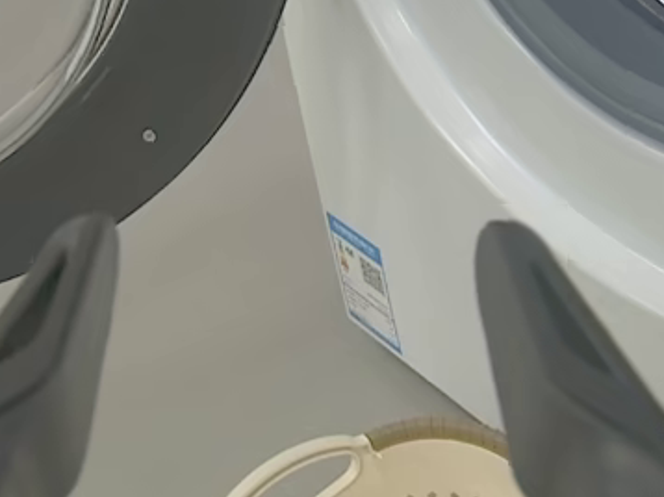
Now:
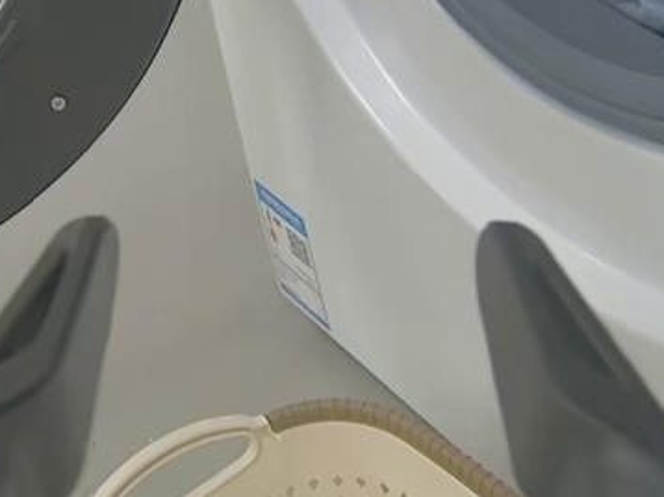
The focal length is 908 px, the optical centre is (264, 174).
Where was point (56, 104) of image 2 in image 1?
[147, 136]
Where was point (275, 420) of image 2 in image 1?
[375, 438]
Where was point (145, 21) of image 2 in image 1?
[241, 68]
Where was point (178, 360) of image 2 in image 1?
[251, 386]
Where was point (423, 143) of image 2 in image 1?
[506, 175]
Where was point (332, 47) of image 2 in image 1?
[415, 87]
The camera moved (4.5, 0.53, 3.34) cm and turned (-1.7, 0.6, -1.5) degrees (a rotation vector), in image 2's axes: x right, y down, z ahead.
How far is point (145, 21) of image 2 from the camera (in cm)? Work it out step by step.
In image 1: (241, 68)
Lens distortion: small
Corrected for the turn = (241, 68) rotated by (1.7, -0.6, 1.5) degrees = (235, 40)
Shift in x = 235 − 145 = 90 px
Pixels from centre = 235 − 264 = -29 px
Depth = (focal length × move right − pixels from centre × move ahead) / shift = (908 × 4.5 − (-29) × 3.34) / 90 = (4086 − (-96.86)) / 90 = 4182.86 / 90 = 46.5 cm
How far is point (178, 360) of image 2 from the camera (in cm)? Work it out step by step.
In image 1: (251, 386)
Lens distortion: small
Corrected for the turn = (251, 386) rotated by (1.7, -0.6, 1.5) degrees = (236, 357)
Shift in x = 236 − 178 = 58 px
Pixels from centre = 236 − 264 = -28 px
Depth = (focal length × move right − pixels from centre × move ahead) / shift = (908 × 4.5 − (-28) × 3.34) / 58 = (4086 − (-93.52)) / 58 = 4179.52 / 58 = 72.1 cm
